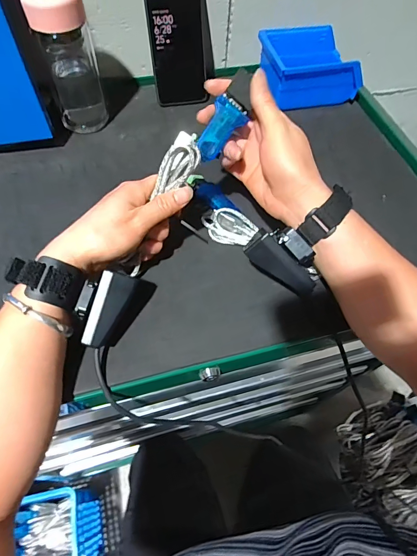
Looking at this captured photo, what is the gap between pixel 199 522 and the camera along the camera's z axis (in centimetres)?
64.5

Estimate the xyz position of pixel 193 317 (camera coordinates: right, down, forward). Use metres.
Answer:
(-0.015, 0.041, 0.356)

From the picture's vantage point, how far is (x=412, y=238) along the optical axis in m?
0.452

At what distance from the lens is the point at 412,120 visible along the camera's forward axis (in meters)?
0.867

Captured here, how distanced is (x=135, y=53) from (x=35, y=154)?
0.731 ft

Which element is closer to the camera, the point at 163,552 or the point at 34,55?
the point at 34,55

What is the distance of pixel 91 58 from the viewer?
446 millimetres

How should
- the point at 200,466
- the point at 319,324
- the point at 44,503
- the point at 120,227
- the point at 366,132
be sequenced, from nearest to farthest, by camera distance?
the point at 120,227 → the point at 319,324 → the point at 366,132 → the point at 200,466 → the point at 44,503

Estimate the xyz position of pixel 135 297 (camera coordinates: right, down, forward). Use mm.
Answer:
(-75, 20, 364)

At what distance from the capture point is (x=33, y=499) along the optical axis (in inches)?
35.18

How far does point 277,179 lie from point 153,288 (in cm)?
16.6

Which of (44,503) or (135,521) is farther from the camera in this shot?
(44,503)

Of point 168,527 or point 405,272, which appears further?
point 168,527

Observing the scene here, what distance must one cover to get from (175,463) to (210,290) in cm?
46.7

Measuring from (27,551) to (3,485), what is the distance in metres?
0.856

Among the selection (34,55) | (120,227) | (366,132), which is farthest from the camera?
(366,132)

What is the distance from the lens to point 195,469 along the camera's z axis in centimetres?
68.9

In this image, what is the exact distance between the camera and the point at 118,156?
0.475m

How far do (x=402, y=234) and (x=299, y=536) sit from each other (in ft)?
1.200

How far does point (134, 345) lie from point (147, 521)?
0.451 meters

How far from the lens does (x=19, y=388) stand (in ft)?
0.849

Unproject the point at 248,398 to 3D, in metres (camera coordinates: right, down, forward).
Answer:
(0.065, 0.198, 0.577)

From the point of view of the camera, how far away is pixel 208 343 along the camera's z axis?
345 millimetres
